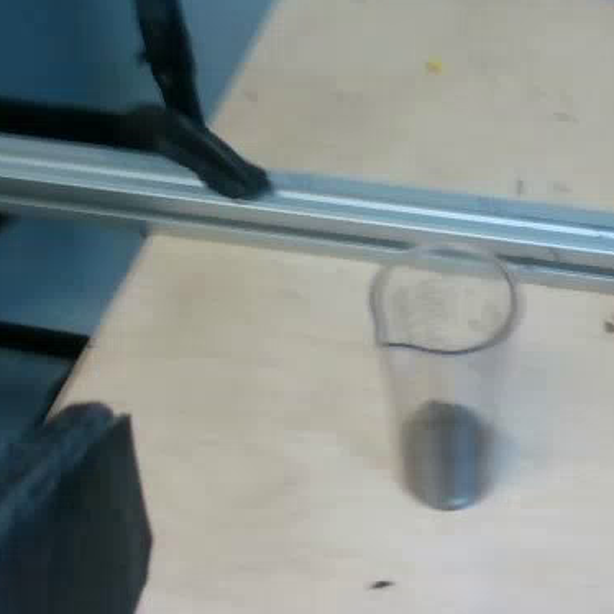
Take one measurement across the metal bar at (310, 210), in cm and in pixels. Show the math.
Real span ≈ 3.7 cm
Opposite edges: (305, 248), (315, 176)
Apparent span = √((315 - 305)² + (248 - 176)²) = 73 px
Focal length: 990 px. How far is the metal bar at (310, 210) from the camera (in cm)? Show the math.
Depth = focal length × real span / apparent span = 990 × 3.7 / 73 = 50.2 cm
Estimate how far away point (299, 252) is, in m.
0.513
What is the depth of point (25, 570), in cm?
8.9
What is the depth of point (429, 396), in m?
0.351
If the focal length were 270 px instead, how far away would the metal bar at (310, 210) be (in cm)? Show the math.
Depth = focal length × real span / apparent span = 270 × 3.7 / 73 = 13.7 cm
